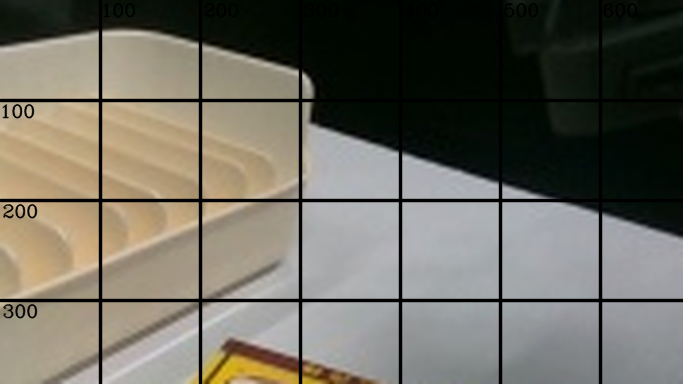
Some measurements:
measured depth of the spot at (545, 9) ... 321 millimetres
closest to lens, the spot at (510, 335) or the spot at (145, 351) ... the spot at (145, 351)
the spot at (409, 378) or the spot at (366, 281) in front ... the spot at (409, 378)
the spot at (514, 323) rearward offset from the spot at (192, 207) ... 59 millimetres
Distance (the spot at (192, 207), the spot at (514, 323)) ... 166 millimetres
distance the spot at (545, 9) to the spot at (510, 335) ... 157 millimetres
